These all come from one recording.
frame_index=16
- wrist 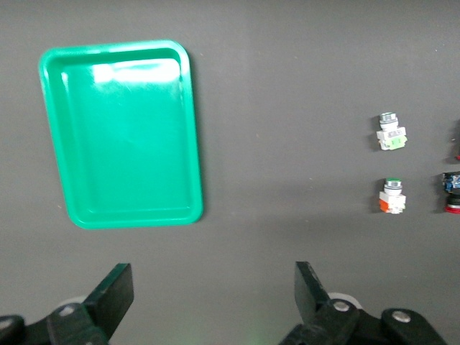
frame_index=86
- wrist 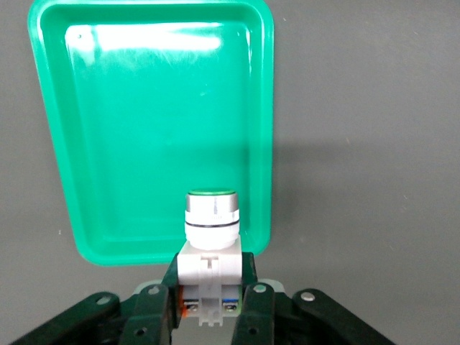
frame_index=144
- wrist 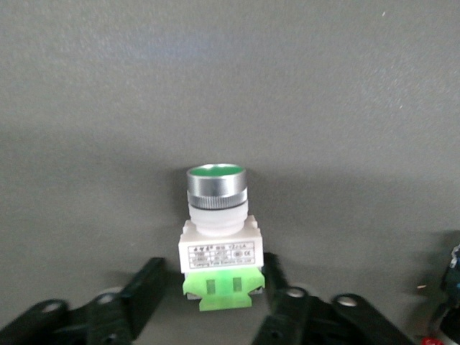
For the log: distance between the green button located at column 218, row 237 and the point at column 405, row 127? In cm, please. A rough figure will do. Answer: Approx. 11cm
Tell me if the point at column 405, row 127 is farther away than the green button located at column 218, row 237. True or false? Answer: True
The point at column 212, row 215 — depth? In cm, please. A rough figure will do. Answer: Approx. 13cm
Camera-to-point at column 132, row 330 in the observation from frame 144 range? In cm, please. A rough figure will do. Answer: Approx. 11cm
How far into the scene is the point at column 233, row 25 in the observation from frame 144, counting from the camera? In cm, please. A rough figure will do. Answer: Approx. 13cm
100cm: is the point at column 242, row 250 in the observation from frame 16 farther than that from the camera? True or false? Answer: False
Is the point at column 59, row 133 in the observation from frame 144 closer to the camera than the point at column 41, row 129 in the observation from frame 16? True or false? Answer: True
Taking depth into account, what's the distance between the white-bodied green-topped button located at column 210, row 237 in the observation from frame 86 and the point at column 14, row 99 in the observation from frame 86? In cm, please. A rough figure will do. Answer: Approx. 35cm
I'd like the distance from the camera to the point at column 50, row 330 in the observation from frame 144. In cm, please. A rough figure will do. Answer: Approx. 9cm
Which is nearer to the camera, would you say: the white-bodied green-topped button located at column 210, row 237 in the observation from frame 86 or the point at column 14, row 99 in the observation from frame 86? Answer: The white-bodied green-topped button located at column 210, row 237 in the observation from frame 86
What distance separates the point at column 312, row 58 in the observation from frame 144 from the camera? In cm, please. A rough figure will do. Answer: Approx. 14cm
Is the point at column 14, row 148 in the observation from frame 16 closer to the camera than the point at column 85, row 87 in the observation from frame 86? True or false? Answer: False
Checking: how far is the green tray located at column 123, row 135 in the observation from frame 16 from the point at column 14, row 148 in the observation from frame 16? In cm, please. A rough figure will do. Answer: Approx. 22cm
